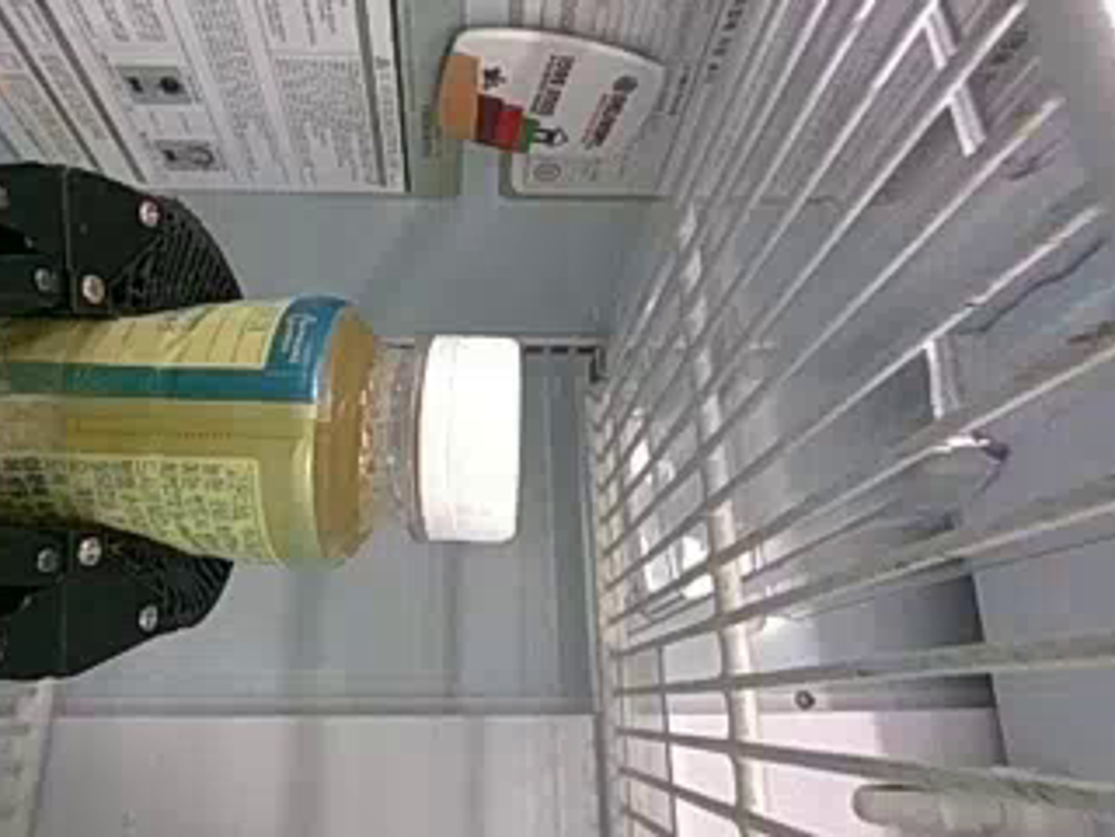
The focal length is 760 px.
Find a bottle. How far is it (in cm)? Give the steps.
Location: (231, 430)
Edges: (186, 312), (186, 549)
Size in the image = 549 - 312 = 237 px
Physical size ~ 4.6 cm
Depth = focal length * physical size / size in the image = 760 * 4.6 / 237 = 14.8 cm
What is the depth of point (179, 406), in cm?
13.8
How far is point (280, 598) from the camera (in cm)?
40.4
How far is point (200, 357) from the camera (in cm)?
14.0
